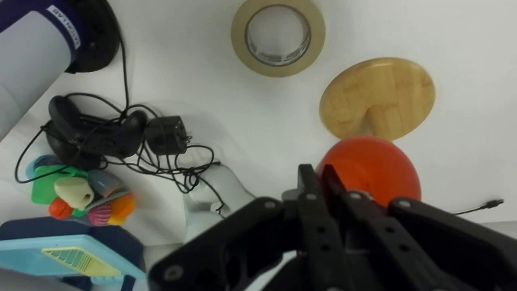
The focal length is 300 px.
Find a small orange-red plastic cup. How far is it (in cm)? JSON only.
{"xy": [376, 171], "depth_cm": 18.0}
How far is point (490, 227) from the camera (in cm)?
72.7
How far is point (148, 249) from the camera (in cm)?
96.9
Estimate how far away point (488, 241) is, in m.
0.098
